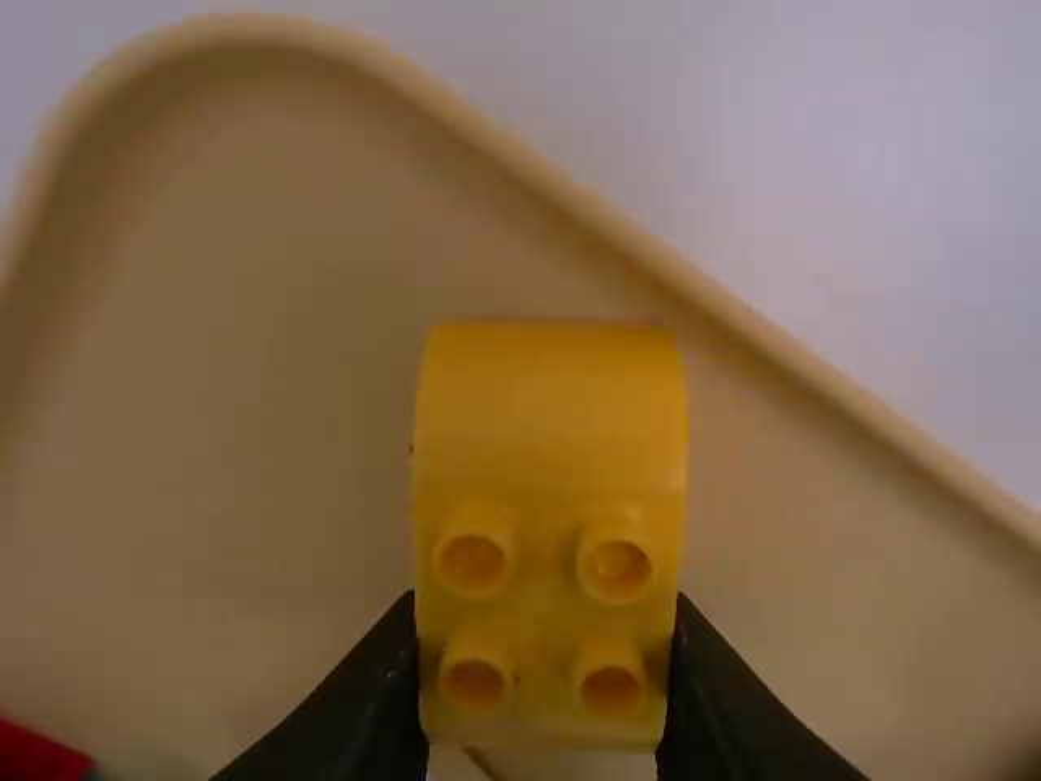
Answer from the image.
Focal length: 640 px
**Question:** How far from the camera would you say the yellow-orange block is?
**Answer:** 69 mm

**Question:** I'd like to know the width of the yellow-orange block.
**Answer:** 30 mm

